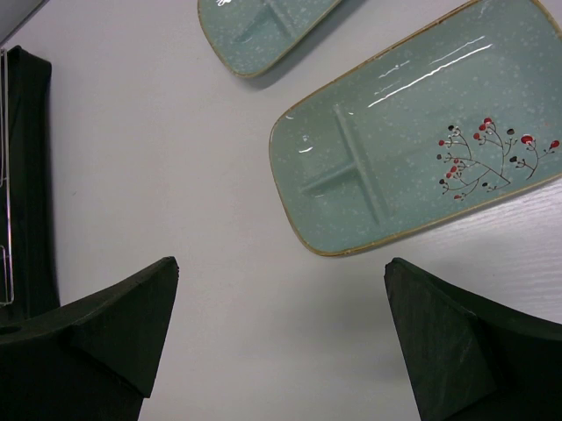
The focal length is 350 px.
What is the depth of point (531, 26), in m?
0.23
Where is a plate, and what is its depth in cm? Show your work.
Location: (442, 127)
Edge pixels: (395, 46), (459, 214)
Size in the image = sqrt((459 - 395)^2 + (214 - 46)^2) = 180 px
Real size: about 13.3 cm
Depth = focal length * real size / size in the image = 350 * 13.3 / 180 = 25.9 cm
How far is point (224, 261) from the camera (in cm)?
35.5
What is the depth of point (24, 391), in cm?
6.1
